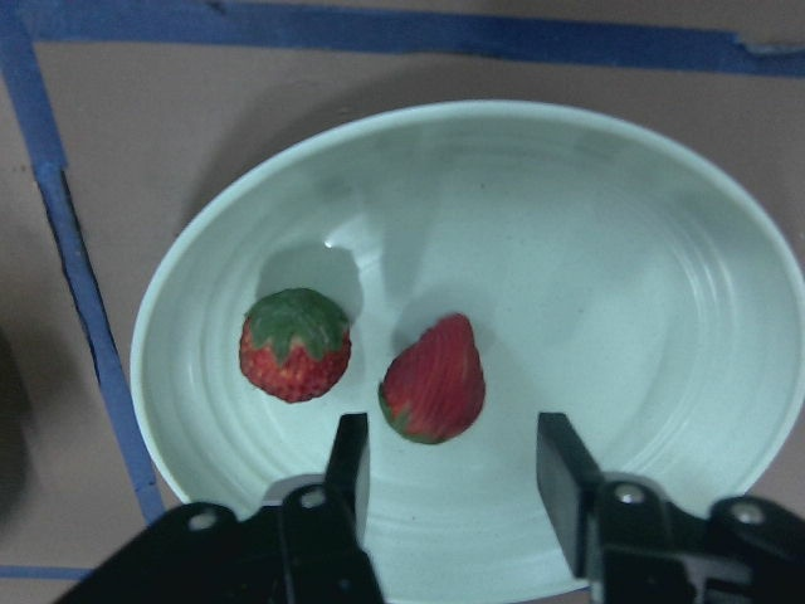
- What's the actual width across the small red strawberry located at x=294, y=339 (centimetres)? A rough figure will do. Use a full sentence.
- In reality, the small red strawberry located at x=294, y=339 is 3cm wide.
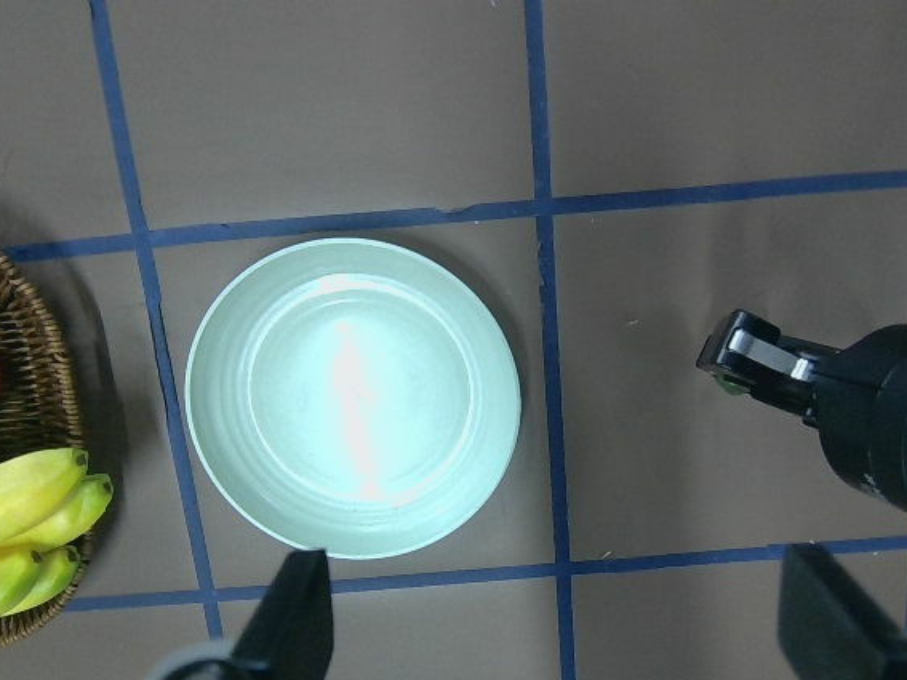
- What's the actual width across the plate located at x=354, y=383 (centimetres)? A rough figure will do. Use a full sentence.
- In reality, the plate located at x=354, y=383 is 20cm wide.
